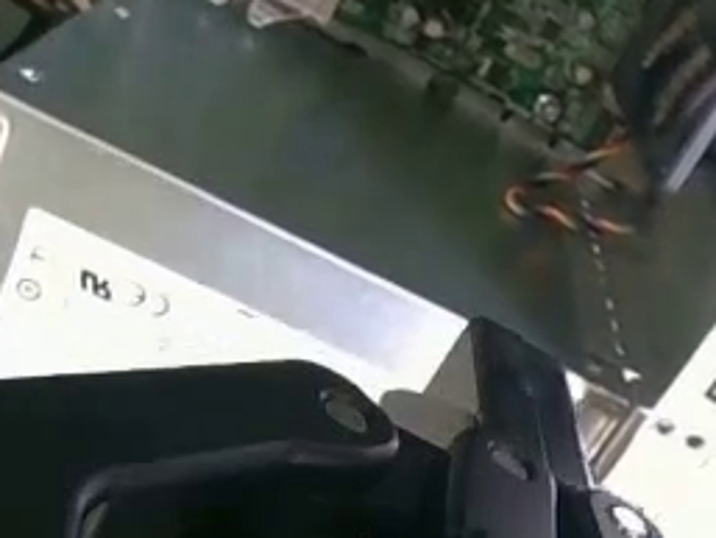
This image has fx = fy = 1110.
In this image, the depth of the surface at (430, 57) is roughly 343mm.
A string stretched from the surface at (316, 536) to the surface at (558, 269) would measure 174mm.
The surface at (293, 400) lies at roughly 105mm from the camera.
